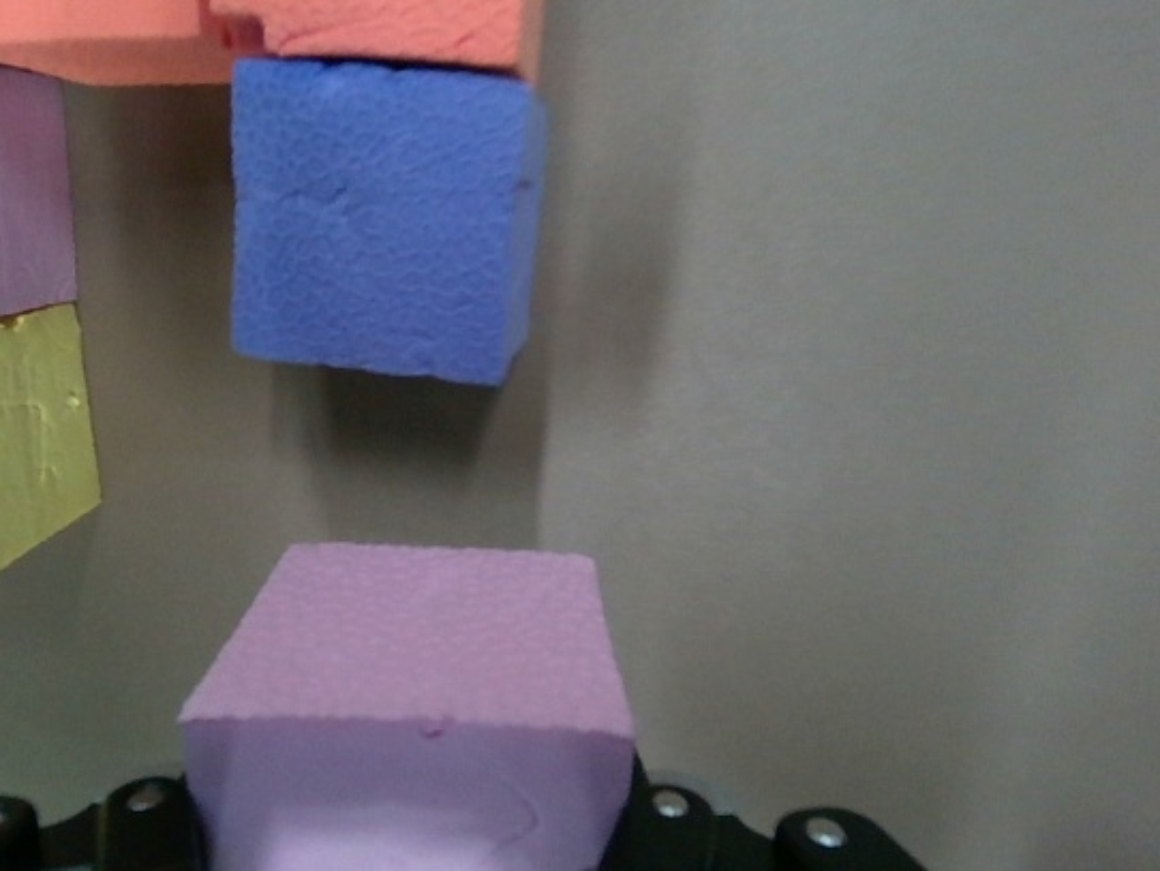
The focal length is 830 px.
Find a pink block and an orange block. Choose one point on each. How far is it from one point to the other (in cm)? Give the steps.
Pink block: pixel (407, 728), depth: about 11.1 cm
Orange block: pixel (95, 1), depth: about 15.7 cm
Difference in the image plane: about 13.8 cm
Depth difference = 15.7 - 11.1 = 4.6 cm
Total distance = sqrt(difference in the image plane^2 + depth difference^2) = sqrt(13.8^2 + 4.6^2) = 14.5 cm
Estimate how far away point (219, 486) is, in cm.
24.8
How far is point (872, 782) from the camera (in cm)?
24.9
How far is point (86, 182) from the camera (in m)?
0.23
